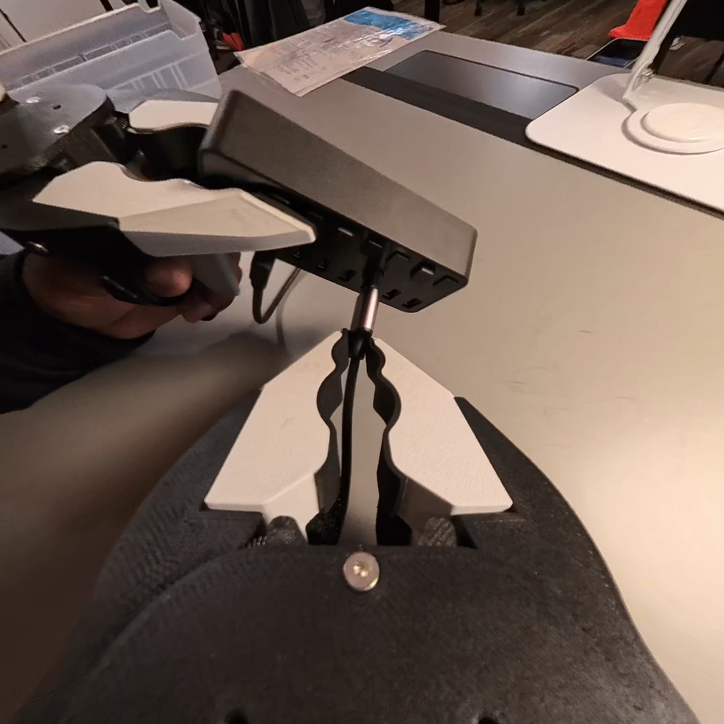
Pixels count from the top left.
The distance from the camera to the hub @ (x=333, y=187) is 4 in.
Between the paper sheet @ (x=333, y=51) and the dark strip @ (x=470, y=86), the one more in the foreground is the dark strip.
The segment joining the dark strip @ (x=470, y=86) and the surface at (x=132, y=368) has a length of 20 in.
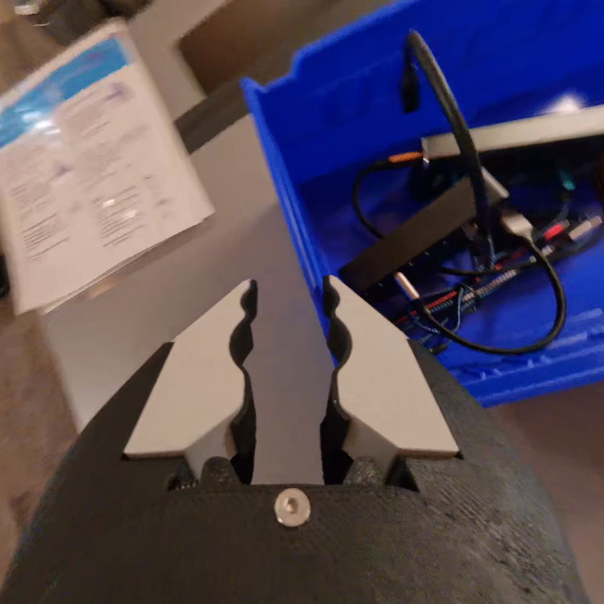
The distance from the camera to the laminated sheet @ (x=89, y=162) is 12 in.
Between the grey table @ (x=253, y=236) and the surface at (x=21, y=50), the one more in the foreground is the grey table @ (x=253, y=236).
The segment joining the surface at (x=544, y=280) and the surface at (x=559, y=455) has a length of 5 in.
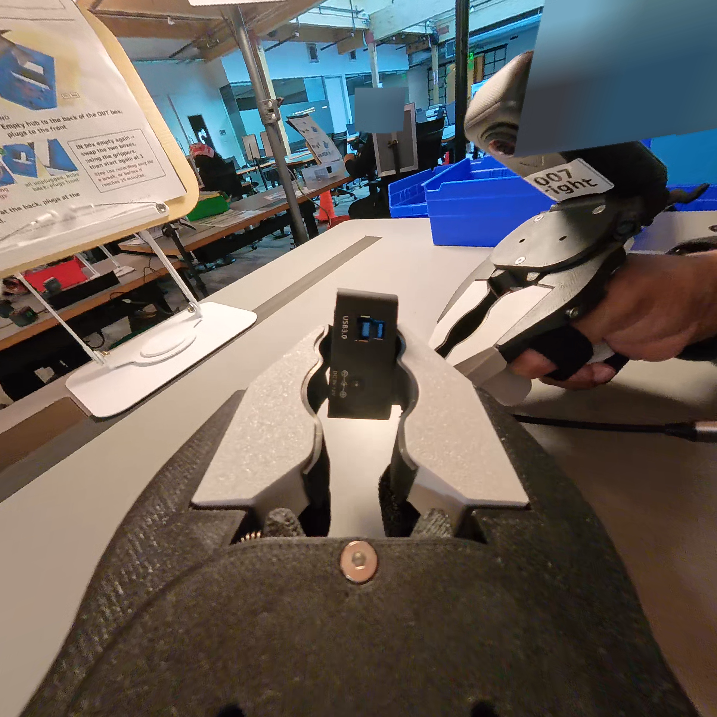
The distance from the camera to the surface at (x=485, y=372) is 6 in.
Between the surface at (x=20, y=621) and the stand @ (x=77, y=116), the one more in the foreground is the surface at (x=20, y=621).
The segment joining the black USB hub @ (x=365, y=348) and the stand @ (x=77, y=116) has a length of 19 in.
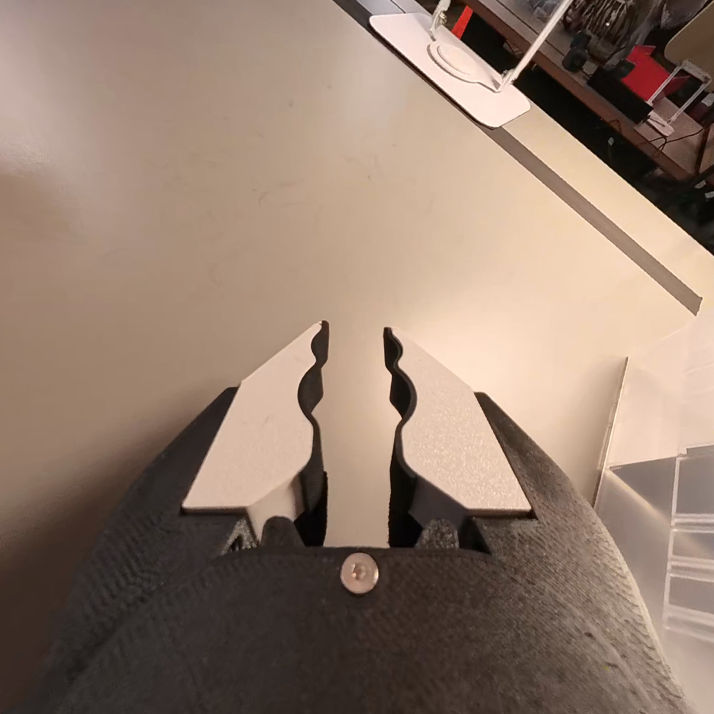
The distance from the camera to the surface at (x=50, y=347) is 6 in.
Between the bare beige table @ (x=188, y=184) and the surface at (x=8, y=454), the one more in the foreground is the surface at (x=8, y=454).
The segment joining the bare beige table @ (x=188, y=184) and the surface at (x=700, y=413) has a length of 14 in.
